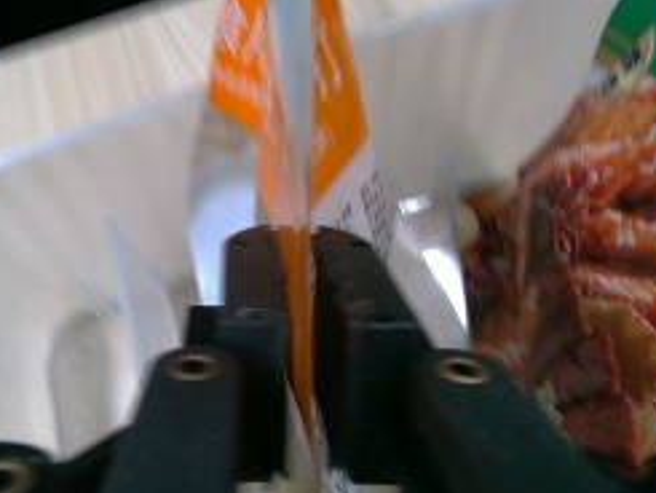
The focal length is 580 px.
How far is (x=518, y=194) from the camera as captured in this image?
21.6 centimetres

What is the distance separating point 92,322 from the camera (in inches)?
9.03

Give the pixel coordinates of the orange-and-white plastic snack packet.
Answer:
(285, 57)

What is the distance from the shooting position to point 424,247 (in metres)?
0.246

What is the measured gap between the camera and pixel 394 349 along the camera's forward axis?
7.5 cm

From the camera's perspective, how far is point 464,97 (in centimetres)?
21.7

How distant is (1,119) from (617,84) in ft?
0.903

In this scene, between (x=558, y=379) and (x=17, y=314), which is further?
(x=17, y=314)

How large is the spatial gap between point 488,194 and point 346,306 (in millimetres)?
185

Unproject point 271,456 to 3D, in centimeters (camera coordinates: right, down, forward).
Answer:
(-0.8, 2.7, 7.6)

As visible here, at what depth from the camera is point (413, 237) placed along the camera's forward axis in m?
0.248

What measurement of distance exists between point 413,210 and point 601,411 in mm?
118

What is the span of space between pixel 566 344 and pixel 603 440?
0.026m

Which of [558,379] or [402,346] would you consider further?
[558,379]

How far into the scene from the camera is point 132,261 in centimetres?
21.3

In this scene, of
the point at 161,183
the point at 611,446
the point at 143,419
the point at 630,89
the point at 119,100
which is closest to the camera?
the point at 143,419

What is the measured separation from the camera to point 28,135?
279 mm

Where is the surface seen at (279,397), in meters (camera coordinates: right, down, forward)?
(-0.006, 0.020, 0.076)
